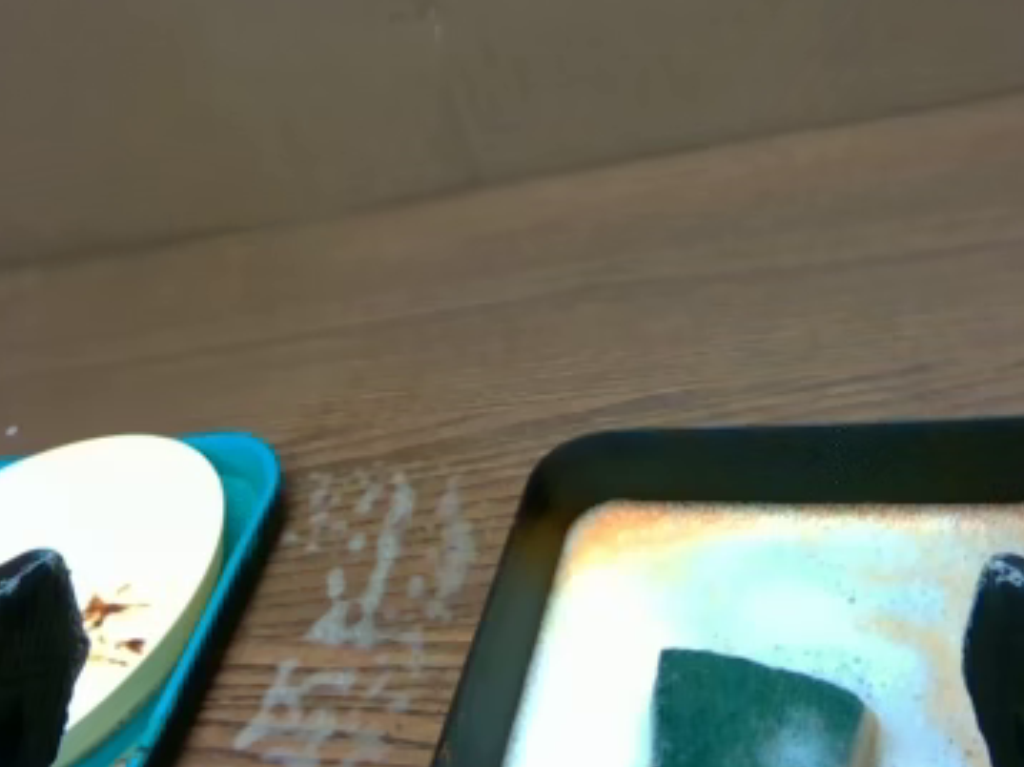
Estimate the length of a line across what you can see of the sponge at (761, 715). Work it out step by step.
True span ≈ 5.1 cm
Edges: (653, 715), (865, 715)
Span in pixels = 865 - 653 = 212 px
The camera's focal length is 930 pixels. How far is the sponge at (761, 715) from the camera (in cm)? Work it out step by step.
Depth = focal length · true span / span in pixels = 930 · 5.1 / 212 = 22.4 cm
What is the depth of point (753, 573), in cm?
29.0
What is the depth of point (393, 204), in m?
0.672
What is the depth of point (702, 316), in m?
0.444
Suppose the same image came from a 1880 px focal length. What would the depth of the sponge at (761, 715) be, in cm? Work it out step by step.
Depth = focal length · true span / span in pixels = 1880 · 5.1 / 212 = 45.2 cm
